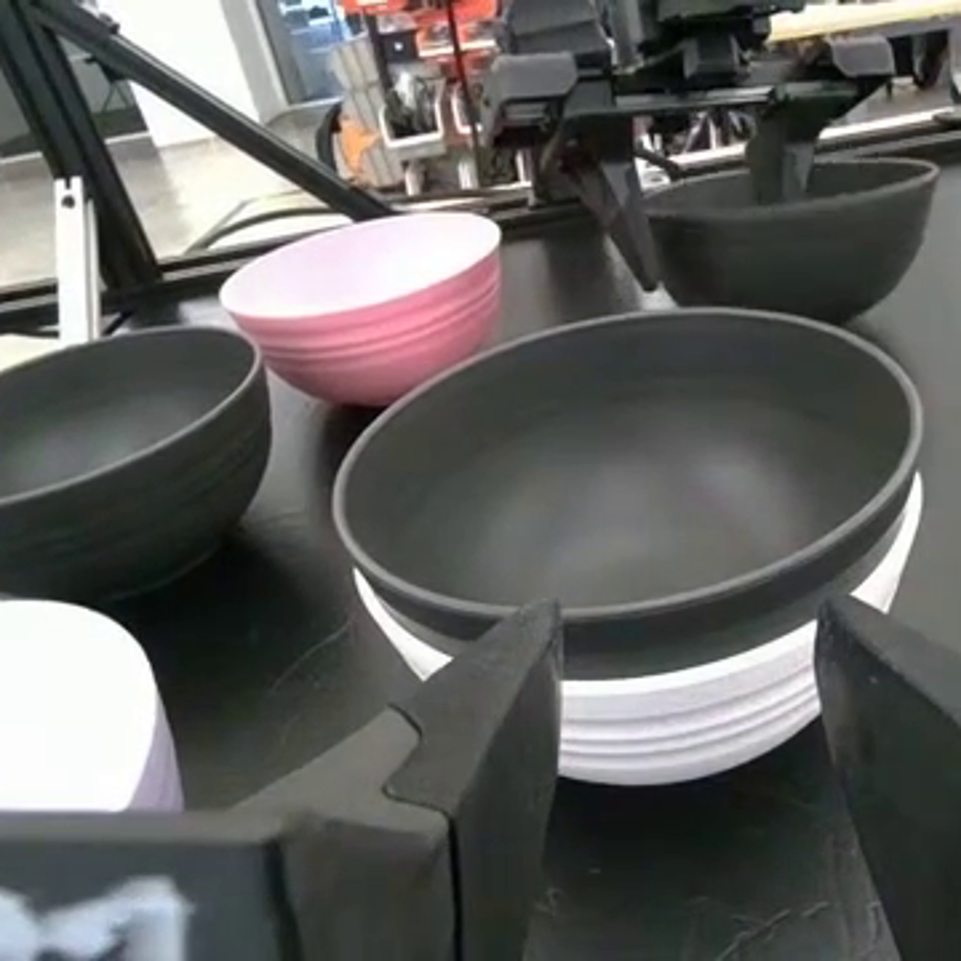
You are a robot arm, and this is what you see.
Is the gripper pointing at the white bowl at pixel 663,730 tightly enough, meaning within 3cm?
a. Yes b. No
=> b
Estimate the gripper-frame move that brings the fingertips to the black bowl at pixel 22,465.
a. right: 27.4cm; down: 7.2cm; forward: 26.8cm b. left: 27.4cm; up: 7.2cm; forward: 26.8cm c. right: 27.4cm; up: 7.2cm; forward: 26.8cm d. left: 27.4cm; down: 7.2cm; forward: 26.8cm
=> d
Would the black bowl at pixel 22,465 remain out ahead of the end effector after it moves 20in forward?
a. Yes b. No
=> b
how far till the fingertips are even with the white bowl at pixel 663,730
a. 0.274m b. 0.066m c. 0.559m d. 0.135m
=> b
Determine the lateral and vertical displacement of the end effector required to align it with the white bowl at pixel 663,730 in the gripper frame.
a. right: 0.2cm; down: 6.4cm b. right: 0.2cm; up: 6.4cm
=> a
